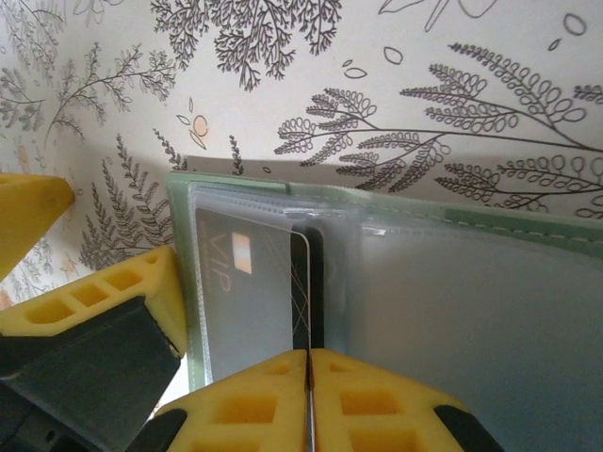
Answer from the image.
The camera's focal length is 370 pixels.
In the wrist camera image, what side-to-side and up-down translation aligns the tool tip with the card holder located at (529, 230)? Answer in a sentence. Translate 0.043 m to the right and 0.040 m up.
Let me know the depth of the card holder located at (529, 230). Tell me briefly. About 0.073 m from the camera.
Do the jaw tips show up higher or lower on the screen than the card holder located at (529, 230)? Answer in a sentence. The jaw tips are lower in the photo.
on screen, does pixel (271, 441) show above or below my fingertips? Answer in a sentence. Pixel (271, 441) appears below the fingertips in the 2D image.
